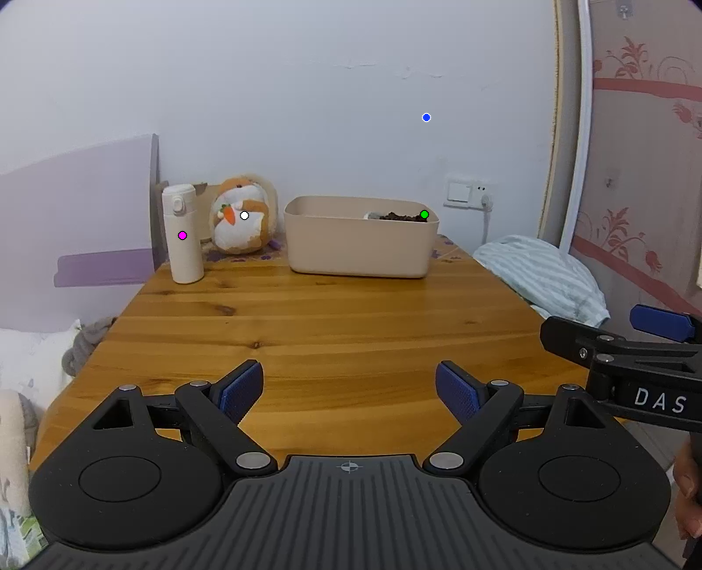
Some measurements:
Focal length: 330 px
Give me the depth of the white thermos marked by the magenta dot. Roughly 53 centimeters
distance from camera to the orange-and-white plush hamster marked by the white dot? Roughly 66 centimeters
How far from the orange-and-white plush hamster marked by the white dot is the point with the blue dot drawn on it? Roughly 55 centimeters
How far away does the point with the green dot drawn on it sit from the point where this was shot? Roughly 71 centimeters
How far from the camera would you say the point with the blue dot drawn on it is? Roughly 79 centimeters
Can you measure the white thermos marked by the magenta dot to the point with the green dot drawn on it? Roughly 51 centimeters
